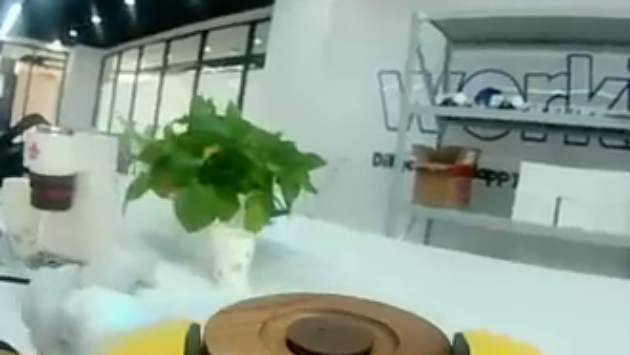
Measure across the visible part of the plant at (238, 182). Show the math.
Real span: about 28.3 cm
Edge pixels: (157, 138), (288, 210)
Span in the image = sqrt((288 - 157)^2 + (210 - 138)^2) = 149 px
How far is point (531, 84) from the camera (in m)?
2.405
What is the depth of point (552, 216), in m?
1.748
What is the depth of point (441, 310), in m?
0.590
